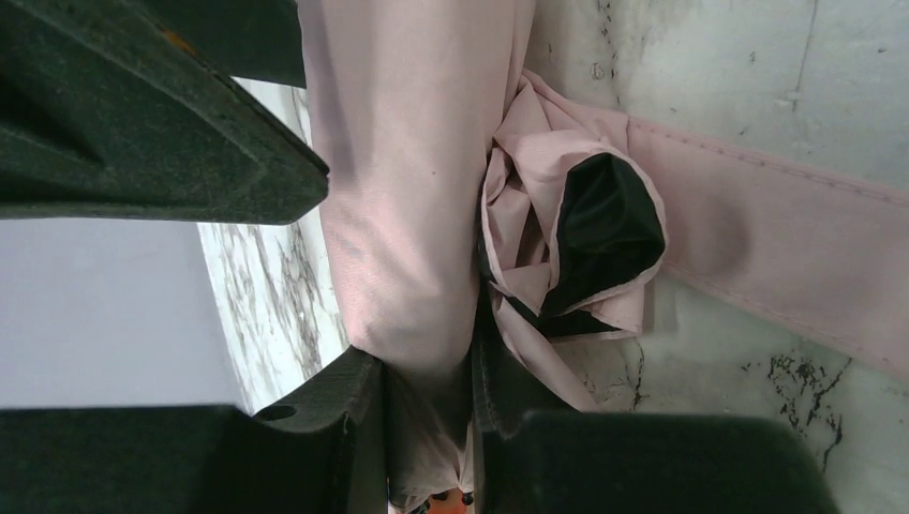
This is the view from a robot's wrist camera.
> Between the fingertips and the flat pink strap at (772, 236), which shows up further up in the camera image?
the flat pink strap at (772, 236)
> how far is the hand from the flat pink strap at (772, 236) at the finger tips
around 94 millimeters
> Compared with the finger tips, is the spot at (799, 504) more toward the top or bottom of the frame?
bottom
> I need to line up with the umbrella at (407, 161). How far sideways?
left by 3 millimeters
